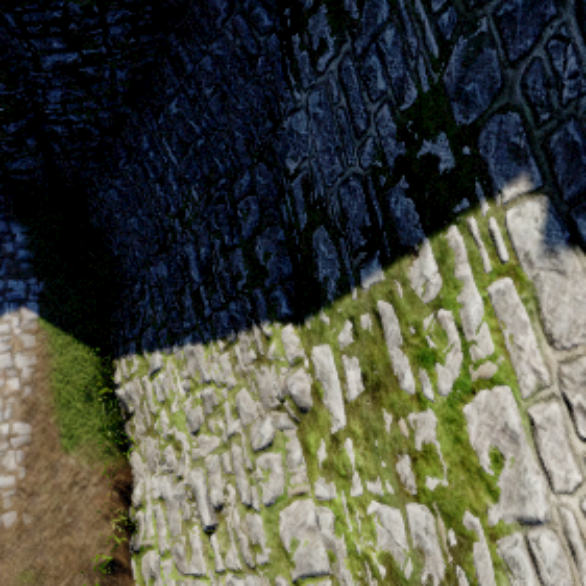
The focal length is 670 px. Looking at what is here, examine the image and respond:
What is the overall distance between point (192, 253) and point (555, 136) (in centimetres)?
689

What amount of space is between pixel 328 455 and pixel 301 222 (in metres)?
2.99

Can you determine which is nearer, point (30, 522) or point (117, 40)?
point (117, 40)

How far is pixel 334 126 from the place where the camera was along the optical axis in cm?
802

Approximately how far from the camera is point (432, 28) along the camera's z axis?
635 cm

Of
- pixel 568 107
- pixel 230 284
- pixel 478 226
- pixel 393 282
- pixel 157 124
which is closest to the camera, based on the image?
pixel 568 107

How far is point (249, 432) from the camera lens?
9833 millimetres

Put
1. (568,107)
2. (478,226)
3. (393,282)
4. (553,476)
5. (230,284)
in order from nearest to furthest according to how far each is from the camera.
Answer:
1. (568,107)
2. (553,476)
3. (478,226)
4. (393,282)
5. (230,284)

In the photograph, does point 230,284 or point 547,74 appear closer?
point 547,74

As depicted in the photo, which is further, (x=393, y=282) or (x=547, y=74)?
(x=393, y=282)

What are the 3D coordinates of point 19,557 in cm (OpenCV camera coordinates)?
(-468, 444, 1163)

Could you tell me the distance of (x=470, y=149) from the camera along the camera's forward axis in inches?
238

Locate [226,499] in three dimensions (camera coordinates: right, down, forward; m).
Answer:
(-1.03, 3.01, 10.26)

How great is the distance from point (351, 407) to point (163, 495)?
5.09 metres

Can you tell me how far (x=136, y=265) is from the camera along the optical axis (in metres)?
12.9

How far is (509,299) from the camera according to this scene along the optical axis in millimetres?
5768

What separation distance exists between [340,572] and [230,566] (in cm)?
229

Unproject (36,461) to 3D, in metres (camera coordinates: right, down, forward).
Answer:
(-4.67, 3.00, 12.20)

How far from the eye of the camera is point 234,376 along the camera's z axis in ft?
33.5

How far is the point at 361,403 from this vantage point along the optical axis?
25.8ft

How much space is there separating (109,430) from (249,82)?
721 centimetres

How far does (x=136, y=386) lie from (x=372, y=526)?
20.1 feet

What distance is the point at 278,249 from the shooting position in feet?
30.7
